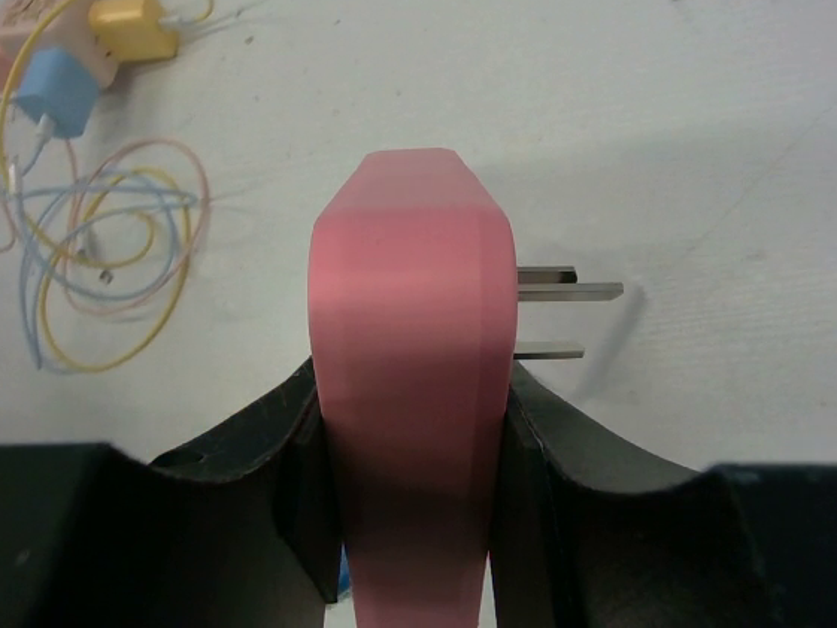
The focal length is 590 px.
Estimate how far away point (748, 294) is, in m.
0.25
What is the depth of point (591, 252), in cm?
28.4
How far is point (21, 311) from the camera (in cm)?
44.9
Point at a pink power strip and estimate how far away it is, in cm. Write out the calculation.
Pixel: (414, 273)
Edge pixels: (318, 388), (508, 388)
Apparent span = 508 - 318 = 190 px
Real span ≈ 2.9 cm
Depth = focal length × real span / apparent span = 590 × 2.9 / 190 = 9.0 cm
